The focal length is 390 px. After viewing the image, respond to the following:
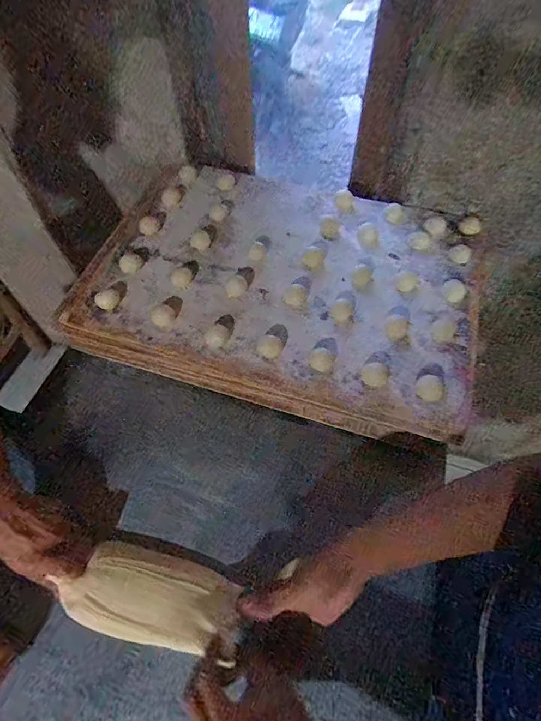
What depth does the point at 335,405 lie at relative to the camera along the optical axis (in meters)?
0.533

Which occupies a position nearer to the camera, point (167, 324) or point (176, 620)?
point (176, 620)

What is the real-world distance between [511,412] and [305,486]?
27.8cm

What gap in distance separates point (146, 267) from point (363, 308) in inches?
14.09

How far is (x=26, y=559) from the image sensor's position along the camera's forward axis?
0.443m

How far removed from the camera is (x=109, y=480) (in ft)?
1.794

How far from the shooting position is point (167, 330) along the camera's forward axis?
58.5 centimetres

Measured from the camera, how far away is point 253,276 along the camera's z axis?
0.638 metres

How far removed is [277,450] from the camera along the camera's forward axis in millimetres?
562

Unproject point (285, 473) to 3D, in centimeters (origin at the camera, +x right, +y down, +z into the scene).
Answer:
(2.1, 15.7, 54.4)

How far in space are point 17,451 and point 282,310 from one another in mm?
424

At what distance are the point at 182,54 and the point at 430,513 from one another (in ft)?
2.671

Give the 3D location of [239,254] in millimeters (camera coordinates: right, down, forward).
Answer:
(-53, -180, 668)

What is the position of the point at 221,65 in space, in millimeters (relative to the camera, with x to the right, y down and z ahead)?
(-88, -529, 703)

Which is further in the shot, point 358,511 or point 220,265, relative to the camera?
point 220,265

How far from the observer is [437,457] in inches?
19.67

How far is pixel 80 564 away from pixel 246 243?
1.738 feet

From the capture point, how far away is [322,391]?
531 mm

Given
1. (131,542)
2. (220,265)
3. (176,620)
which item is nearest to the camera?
(176,620)

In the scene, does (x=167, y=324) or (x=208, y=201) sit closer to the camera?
(x=167, y=324)

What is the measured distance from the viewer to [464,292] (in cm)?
60.7

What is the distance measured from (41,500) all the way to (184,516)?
18.1 cm

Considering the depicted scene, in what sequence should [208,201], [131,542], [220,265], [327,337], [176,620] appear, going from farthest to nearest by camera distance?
[208,201] > [220,265] > [327,337] > [131,542] > [176,620]
